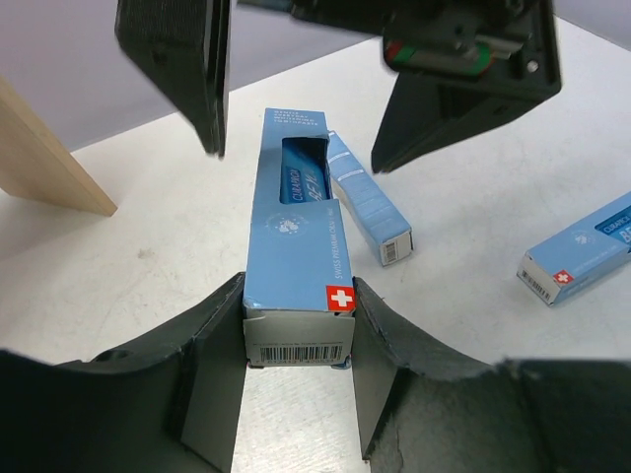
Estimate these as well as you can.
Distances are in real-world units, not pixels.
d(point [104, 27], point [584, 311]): 63 cm
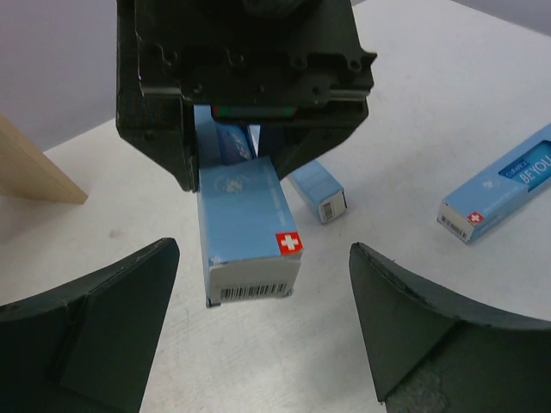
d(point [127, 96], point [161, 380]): 26 cm
